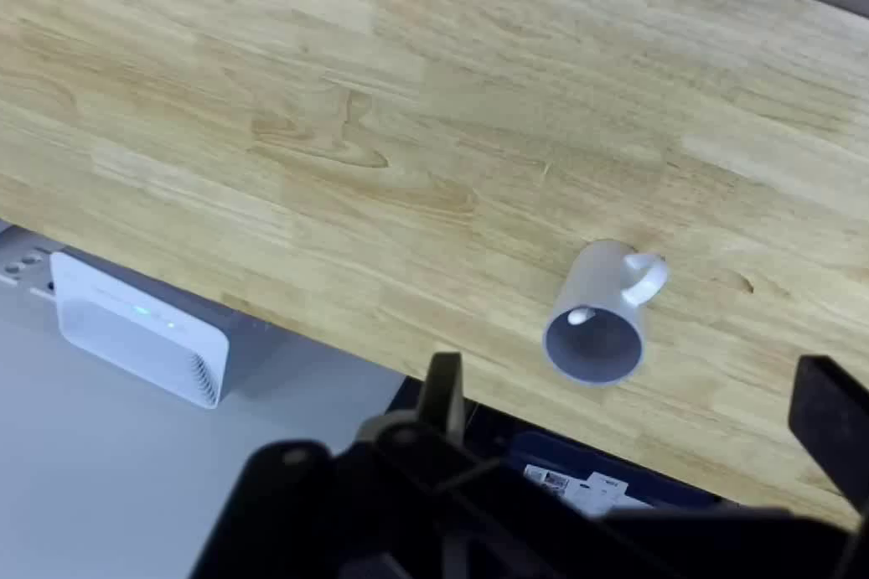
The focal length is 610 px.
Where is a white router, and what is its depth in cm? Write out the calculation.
Location: (139, 327)
Opposite edges: (53, 291), (224, 375)
Apparent size = √((224 − 53)² + (375 − 291)²) = 191 px
Real size ≈ 35.9 cm
Distance from the camera = focal length × real size ÷ apparent size = 610 × 35.9 ÷ 191 = 114.7 cm
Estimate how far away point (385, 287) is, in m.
0.692
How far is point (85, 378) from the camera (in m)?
1.242
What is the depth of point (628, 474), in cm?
106.6
